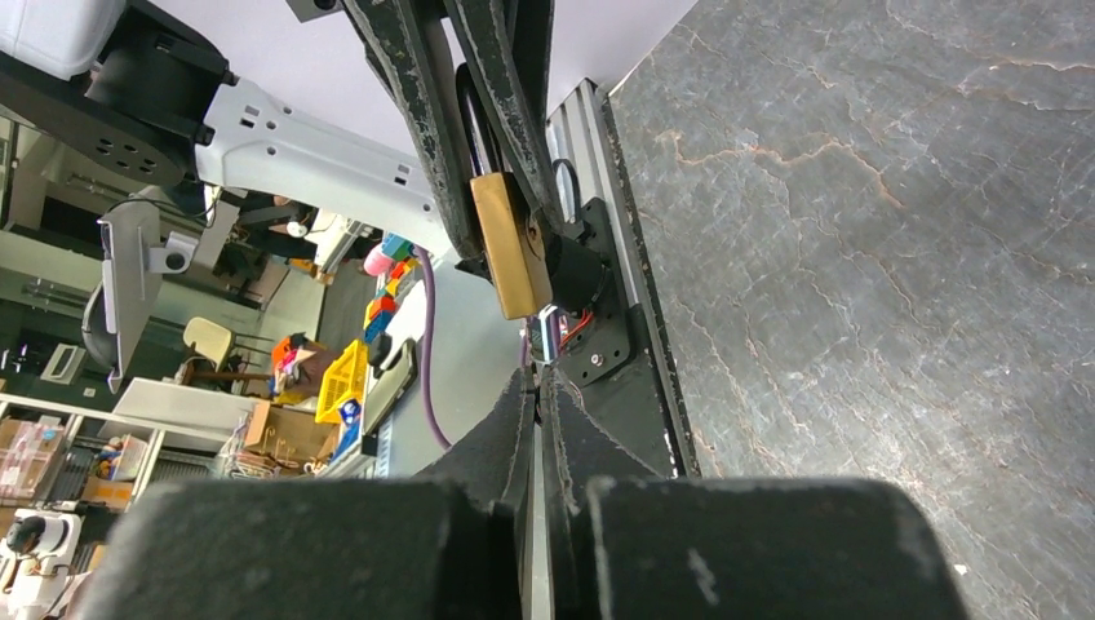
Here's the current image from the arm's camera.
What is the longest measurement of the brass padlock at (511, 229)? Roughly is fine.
3 centimeters
